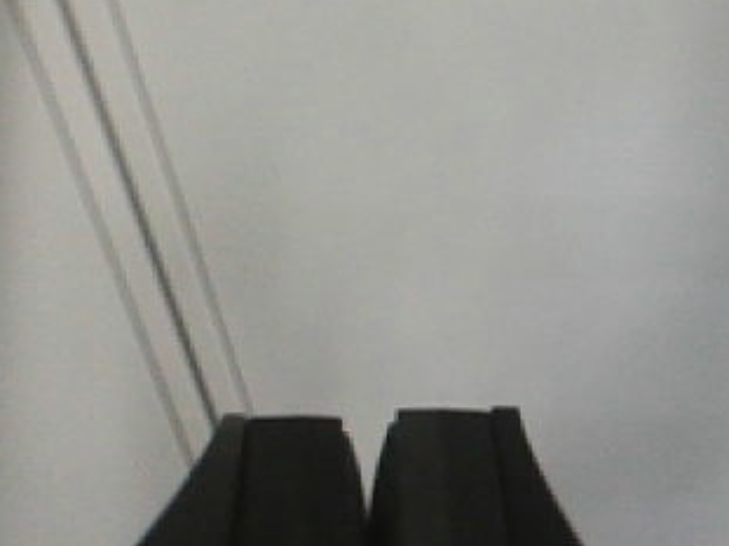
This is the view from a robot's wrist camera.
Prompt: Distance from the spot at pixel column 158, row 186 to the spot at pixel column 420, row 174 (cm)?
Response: roughly 14.0 cm

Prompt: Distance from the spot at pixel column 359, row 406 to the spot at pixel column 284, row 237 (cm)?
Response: roughly 13.9 cm

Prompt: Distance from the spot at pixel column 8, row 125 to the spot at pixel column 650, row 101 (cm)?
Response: roughly 33.1 cm

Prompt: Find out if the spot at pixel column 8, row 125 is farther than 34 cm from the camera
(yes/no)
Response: yes

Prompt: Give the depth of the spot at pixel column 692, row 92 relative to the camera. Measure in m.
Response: roughly 0.606 m

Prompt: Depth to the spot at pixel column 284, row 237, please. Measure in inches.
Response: roughly 25.2 in

